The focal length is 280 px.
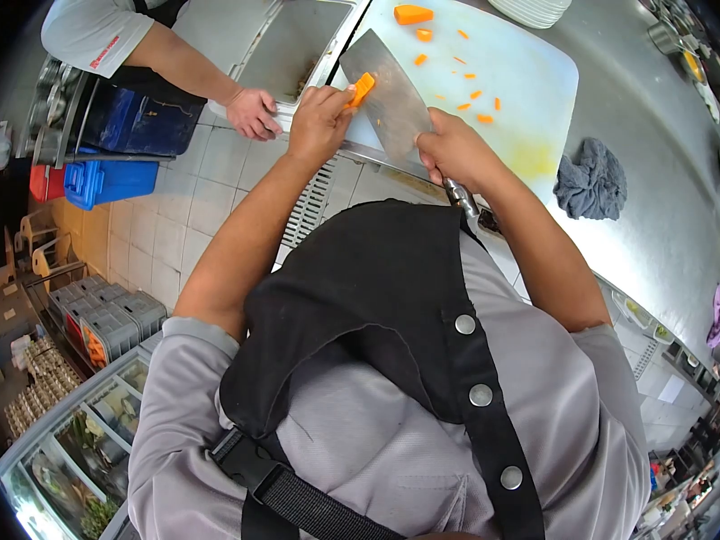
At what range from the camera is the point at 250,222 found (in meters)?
0.31

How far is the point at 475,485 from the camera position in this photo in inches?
4.05

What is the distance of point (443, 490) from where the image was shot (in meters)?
0.10

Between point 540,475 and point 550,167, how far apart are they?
435 mm

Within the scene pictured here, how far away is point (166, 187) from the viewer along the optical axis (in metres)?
1.26

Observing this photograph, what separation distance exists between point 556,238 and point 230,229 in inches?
14.75

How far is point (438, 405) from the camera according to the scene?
146 mm

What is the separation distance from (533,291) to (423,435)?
0.828 feet

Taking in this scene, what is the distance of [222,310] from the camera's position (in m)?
0.27

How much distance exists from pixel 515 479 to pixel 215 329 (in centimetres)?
27.2

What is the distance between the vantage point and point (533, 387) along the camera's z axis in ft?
0.47

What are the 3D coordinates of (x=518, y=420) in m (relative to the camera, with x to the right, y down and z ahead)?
(0.095, 0.091, 0.129)

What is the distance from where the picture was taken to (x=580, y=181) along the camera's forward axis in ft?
1.12

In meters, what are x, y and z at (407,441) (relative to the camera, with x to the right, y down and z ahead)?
(0.025, 0.091, 0.125)

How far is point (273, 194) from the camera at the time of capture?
33.4 cm

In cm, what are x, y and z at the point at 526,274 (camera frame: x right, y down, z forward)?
(20.3, 0.4, 29.7)
